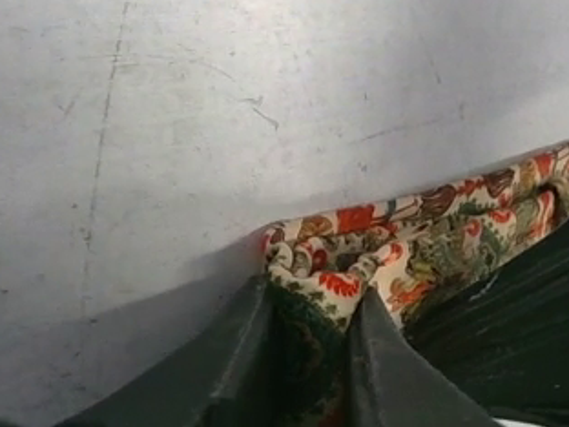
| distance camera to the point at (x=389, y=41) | 0.178 m |
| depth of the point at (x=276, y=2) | 0.147 m |
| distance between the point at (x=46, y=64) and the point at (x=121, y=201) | 0.026 m |
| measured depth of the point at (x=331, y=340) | 0.127 m |
